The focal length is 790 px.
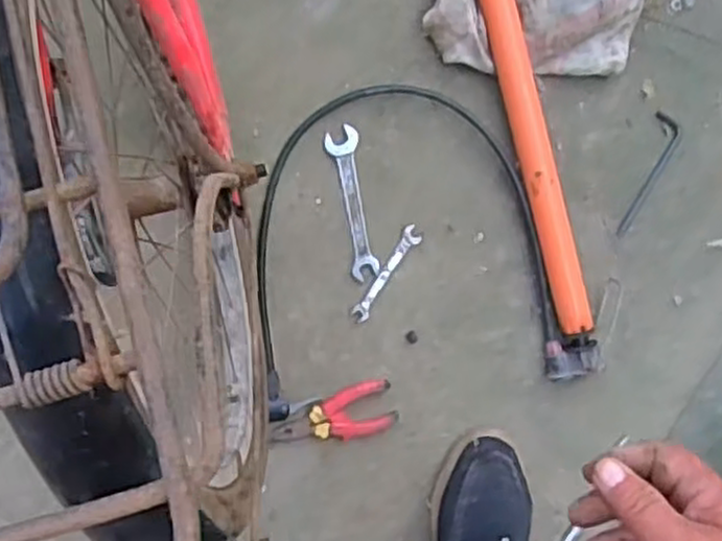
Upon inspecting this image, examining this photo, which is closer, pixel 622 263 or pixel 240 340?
pixel 240 340

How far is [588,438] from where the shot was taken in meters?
0.86

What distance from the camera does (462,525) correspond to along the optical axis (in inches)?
32.15

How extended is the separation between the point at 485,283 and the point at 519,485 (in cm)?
21.9

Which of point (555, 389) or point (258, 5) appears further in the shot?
point (555, 389)

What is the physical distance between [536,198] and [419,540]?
15.40 inches

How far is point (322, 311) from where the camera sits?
2.677 ft

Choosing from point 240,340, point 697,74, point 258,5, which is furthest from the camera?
point 697,74

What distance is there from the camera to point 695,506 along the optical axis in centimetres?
38.8

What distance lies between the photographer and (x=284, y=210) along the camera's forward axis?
796mm

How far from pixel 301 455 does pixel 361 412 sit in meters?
0.08

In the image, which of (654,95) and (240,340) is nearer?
(240,340)

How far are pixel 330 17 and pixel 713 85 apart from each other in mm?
421

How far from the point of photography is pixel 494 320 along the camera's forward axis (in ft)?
2.77

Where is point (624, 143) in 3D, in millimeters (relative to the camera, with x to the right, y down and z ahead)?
(280, -135, 841)

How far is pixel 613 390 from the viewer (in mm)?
860

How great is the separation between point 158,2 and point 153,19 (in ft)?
0.03

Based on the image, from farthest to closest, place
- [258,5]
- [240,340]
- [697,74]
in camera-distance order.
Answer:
1. [697,74]
2. [258,5]
3. [240,340]

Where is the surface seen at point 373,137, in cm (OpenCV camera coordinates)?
(1.3, -13.6, 80.5)

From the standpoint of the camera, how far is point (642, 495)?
388 mm

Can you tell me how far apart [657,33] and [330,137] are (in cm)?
35.9

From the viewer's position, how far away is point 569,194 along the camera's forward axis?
0.84 m

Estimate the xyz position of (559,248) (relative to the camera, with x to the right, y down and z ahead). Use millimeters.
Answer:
(206, -23, 819)
